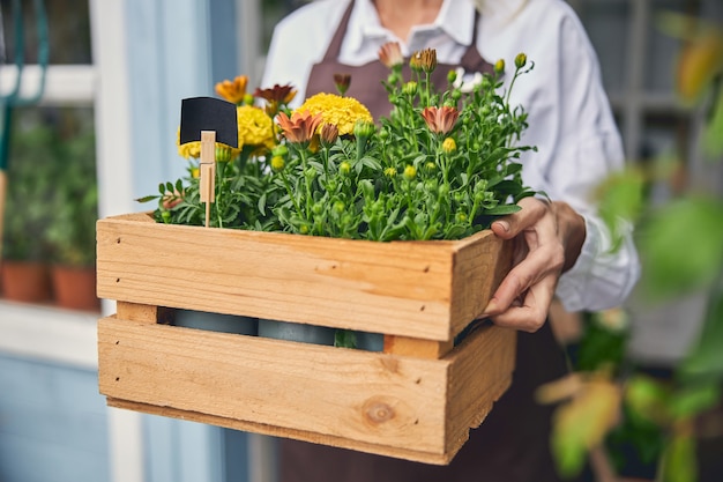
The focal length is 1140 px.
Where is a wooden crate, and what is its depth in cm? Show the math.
Position in the image: (302, 373)
Opposite edges: (104, 318), (513, 360)
Apparent size = √((513 − 104)² + (360 − 318)²) = 411 px
Physical size ≈ 39.7 cm
Depth = focal length × physical size / apparent size = 1140 × 39.7 / 411 = 110.1 cm
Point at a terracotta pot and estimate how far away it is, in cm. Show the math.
Position in the image: (75, 288)
Opposite edges: (53, 266), (99, 310)
Apparent size = √((99 − 53)² + (310 − 266)²) = 64 px
Physical size ≈ 12.1 cm
Depth = focal length × physical size / apparent size = 1140 × 12.1 / 64 = 215.5 cm
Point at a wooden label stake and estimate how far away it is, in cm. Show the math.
Position in the image: (208, 171)
Opposite edges: (207, 227), (208, 131)
Apparent size = √((208 − 207)² + (227 − 131)²) = 96 px
Physical size ≈ 9.5 cm
Depth = focal length × physical size / apparent size = 1140 × 9.5 / 96 = 112.8 cm
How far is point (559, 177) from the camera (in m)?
1.441
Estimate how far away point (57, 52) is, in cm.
211.2
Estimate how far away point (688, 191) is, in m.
0.619
